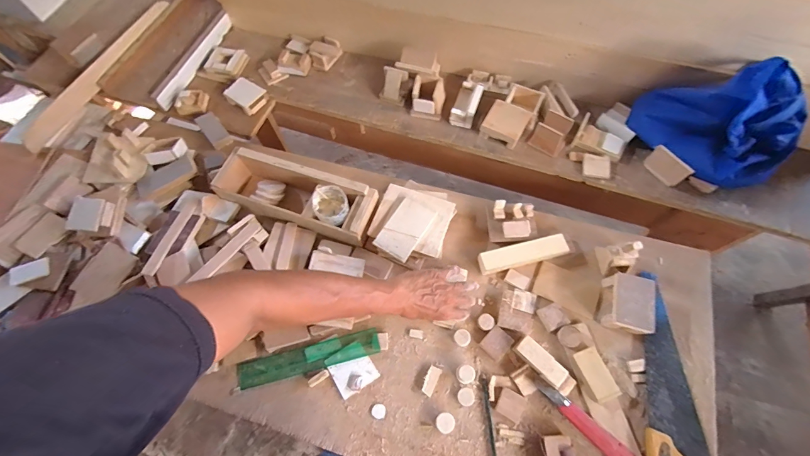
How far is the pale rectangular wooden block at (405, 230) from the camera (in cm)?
67.3
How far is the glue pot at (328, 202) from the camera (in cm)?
69.1
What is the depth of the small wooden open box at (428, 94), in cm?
82.1
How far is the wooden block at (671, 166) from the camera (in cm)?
71.9
